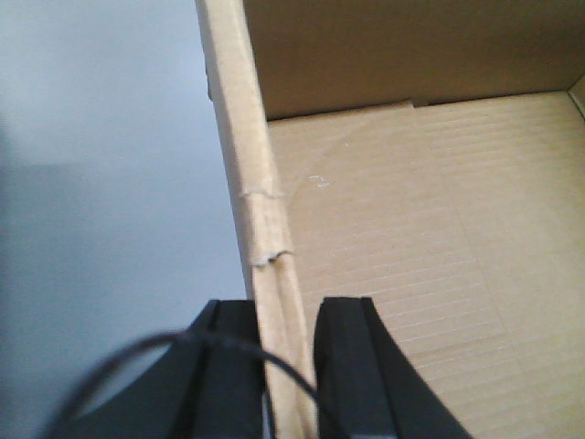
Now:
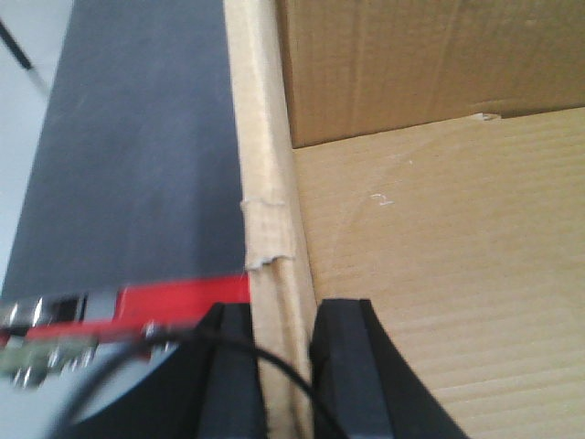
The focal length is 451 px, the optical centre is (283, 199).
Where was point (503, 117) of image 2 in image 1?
[430, 104]
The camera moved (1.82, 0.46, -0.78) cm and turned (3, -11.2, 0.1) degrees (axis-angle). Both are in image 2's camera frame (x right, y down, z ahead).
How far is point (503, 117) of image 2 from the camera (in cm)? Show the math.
Match in image 1: (430, 104)
Lens distortion: small
With the camera's turn undone = (430, 104) rotated by (-3, 11.2, -0.1) degrees = (533, 121)
Parallax in x = 533 − 503 = 30 px
Pixels from centre = 533 − 283 = 250 px
Depth = (focal length × move right − pixels from centre × move ahead) ÷ parallax = (451 × 1.82 − 250 × (-0.78)) ÷ 30 = (820.82 − (-195)) ÷ 30 = 1015.82 ÷ 30 = 33.9 cm
